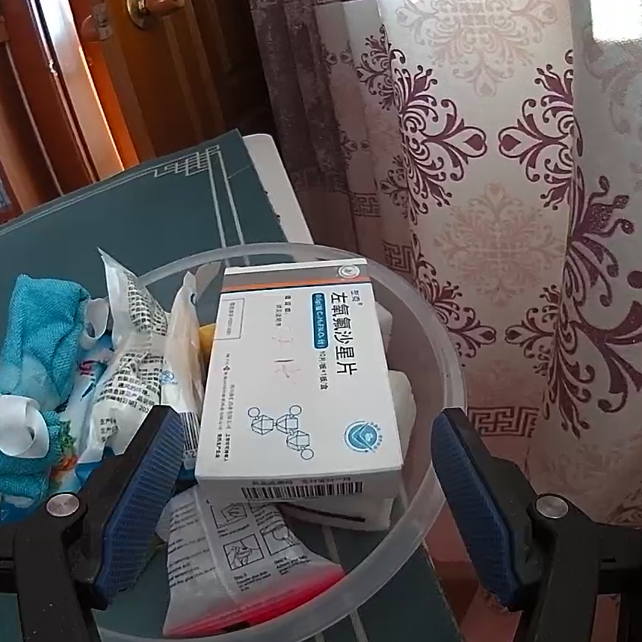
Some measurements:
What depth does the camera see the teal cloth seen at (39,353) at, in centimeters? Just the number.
16.4

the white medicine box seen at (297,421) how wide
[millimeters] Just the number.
61

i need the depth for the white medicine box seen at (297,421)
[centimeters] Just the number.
14.1

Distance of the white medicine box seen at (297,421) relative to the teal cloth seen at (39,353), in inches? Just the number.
4.3

